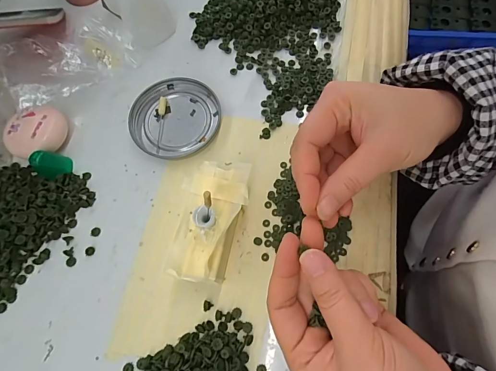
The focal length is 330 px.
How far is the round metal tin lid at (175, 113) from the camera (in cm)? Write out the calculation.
Edges: (128, 118), (221, 118)
True size ~ 8.4 cm
Apparent size = 221 - 128 = 93 px
Depth = focal length * true size / apparent size = 330 * 8.4 / 93 = 29.8 cm
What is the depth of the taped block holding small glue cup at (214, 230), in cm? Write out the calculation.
Edges: (226, 164), (192, 281)
True size ~ 9.2 cm
Apparent size = sqrt((226 - 192)**2 + (281 - 164)**2) = 122 px
Depth = focal length * true size / apparent size = 330 * 9.2 / 122 = 24.9 cm
